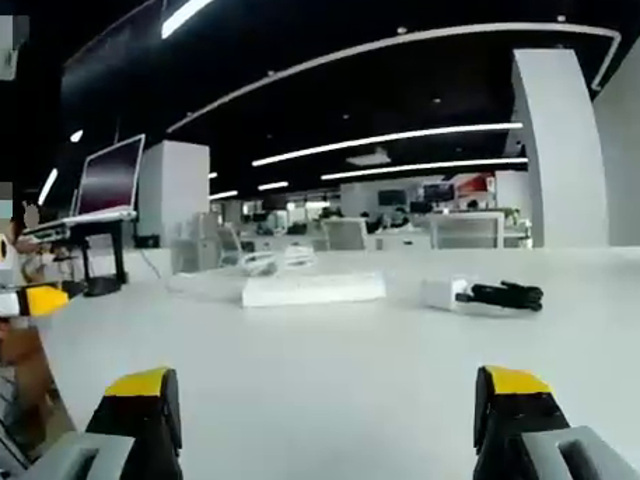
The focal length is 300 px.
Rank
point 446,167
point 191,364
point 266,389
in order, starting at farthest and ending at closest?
1. point 446,167
2. point 191,364
3. point 266,389

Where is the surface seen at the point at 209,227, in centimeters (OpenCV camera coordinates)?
(-177.6, -20.6, 452.1)

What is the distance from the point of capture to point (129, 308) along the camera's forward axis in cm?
41.3

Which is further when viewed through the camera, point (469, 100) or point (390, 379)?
point (469, 100)

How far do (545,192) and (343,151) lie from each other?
12.553ft

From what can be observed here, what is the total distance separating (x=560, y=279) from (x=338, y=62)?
372.3cm

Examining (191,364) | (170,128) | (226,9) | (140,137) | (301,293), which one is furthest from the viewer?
(170,128)

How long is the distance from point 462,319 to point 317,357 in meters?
0.18

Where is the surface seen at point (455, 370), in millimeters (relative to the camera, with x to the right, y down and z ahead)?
(105, 101, 196)

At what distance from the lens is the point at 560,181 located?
2.42 metres

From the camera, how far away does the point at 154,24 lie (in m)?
0.61

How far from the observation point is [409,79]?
3550 mm

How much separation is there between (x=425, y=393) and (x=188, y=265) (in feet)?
16.09

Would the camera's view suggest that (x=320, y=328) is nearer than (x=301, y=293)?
Yes

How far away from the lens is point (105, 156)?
0.82m

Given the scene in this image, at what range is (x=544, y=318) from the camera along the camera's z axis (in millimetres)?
261

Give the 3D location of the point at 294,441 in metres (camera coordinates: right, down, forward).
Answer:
(-0.014, 0.109, 0.133)

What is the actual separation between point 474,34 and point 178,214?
4995 millimetres

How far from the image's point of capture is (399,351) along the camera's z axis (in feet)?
0.80

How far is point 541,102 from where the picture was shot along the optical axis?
2.39 m

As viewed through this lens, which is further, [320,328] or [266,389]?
[320,328]

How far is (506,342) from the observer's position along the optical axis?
0.23 metres
